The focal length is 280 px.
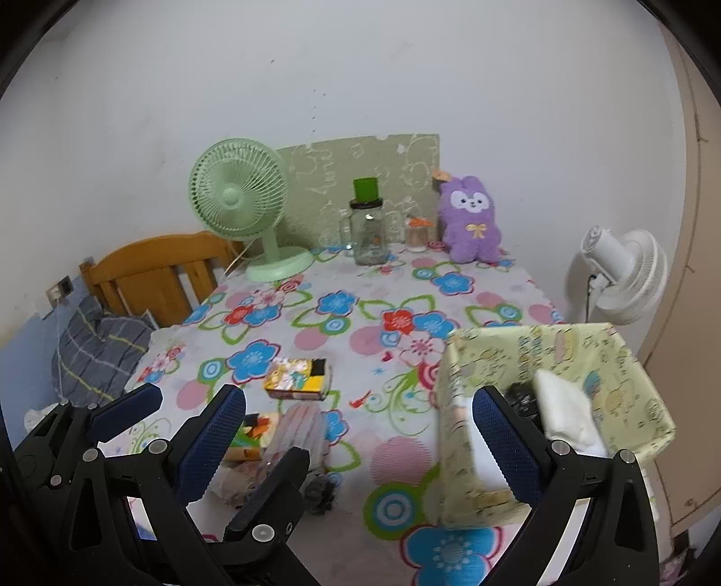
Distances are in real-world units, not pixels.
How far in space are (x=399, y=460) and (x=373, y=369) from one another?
13.2 centimetres

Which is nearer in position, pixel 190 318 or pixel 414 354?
pixel 414 354

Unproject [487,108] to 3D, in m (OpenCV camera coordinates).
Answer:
(0.317, -0.492, 0.496)

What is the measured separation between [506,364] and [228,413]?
24.4cm

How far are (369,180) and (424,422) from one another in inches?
18.19

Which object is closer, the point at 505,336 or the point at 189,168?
the point at 505,336

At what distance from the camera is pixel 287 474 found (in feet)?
0.289

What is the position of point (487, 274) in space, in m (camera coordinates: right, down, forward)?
(0.264, -0.071, 0.521)

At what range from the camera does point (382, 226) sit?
22.36 inches

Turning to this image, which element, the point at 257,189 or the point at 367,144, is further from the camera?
the point at 367,144

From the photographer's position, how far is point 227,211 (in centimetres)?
47.1

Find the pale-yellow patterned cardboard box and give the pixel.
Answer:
(631, 374)

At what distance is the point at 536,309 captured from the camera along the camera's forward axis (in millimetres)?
408

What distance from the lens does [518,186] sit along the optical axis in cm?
59.4

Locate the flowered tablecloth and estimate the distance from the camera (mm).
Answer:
(361,325), 428 mm

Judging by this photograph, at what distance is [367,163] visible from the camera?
618 mm

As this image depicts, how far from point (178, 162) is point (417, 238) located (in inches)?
28.63

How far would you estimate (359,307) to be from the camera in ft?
1.545

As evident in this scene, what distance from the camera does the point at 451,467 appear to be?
6.17 inches

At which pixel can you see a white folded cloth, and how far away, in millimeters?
(566,413), 186 millimeters
